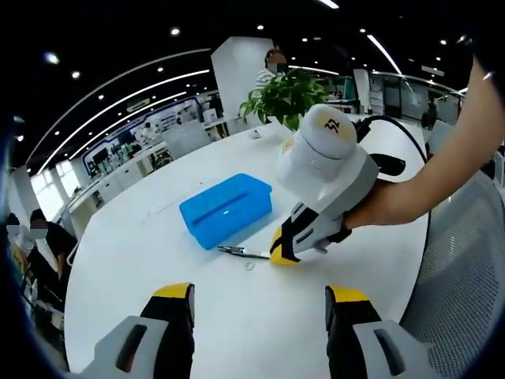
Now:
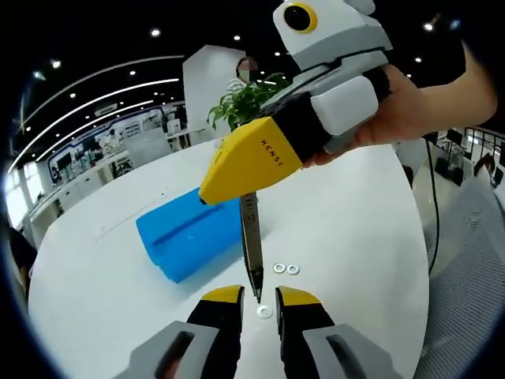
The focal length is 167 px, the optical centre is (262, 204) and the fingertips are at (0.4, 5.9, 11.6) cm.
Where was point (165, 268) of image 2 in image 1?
[201, 240]
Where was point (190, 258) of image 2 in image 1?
[221, 231]
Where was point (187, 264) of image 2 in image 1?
[219, 236]
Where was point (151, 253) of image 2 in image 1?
[192, 230]
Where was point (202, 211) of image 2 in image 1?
[235, 195]
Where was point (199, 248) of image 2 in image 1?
[228, 223]
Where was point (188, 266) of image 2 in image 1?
[221, 237]
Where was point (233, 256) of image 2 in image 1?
[259, 226]
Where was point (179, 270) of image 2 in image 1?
[213, 240]
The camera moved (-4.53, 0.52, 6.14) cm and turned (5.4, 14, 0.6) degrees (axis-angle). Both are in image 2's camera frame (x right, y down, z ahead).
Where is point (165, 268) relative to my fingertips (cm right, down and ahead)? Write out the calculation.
Same point in image 1: (201, 240)
Lens distortion: too large to triangulate
Depth ≈ 15.7 cm
Right of the camera ≈ -11.1 cm
Down from the camera ≈ 7.3 cm
From the fingertips = (right, down, depth) − fingertips = (-11.1, 7.3, 15.7) − (0.4, 5.9, 11.6) = (-11.5, 1.4, 4.1) cm
Between the fingers? no
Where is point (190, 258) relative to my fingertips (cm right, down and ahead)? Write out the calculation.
Same point in image 1: (221, 231)
Lens distortion: too large to triangulate
Depth ≈ 18.1 cm
Right of the camera ≈ -8.7 cm
Down from the camera ≈ 6.5 cm
From the fingertips = (right, down, depth) − fingertips = (-8.7, 6.5, 18.1) − (0.4, 5.9, 11.6) = (-9.1, 0.6, 6.5) cm
Between the fingers? no
